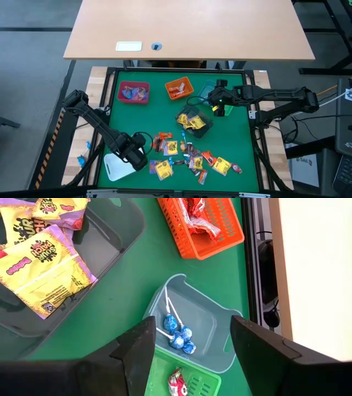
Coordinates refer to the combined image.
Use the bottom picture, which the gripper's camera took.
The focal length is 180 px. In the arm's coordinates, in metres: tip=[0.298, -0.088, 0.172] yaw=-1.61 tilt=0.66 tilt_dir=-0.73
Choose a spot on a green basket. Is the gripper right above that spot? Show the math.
Green basket: pixel (206, 383)
Going straight down, the gripper lands at: (130, 322)
Gap right in the picture ≈ 0.113 m
Gap up in the picture ≈ -0.093 m
Picture right, in the arm's axes = (cos(yaw), sin(yaw)) = (cos(-1.61), sin(-1.61)) = (-0.039, -0.999)
Picture up, in the arm's axes = (-sin(yaw), cos(yaw)) = (0.999, -0.039)
Move = gap right * picture right + gap up * picture up = 0.113 * (-0.039, -0.999) + (-0.093) * (0.999, -0.039) = (-0.097, -0.109) m
Goal = tip + move = (0.298, -0.088) + (-0.097, -0.109) = (0.201, -0.197) m
Distance to move = sqrt((-0.097)^2 + (-0.109)^2) = 0.146 m
Lined up (within 0.02 m)? 0.146 >= 0.02, so no
